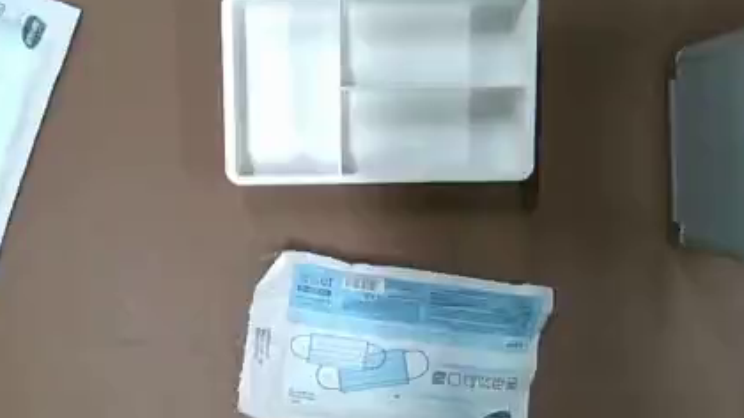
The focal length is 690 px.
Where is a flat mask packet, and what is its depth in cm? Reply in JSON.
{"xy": [395, 348], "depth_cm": 56.0}
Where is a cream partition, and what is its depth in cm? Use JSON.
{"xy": [381, 87], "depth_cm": 54.5}
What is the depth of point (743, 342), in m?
0.573
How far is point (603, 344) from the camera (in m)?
0.574
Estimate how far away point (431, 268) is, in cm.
56.7
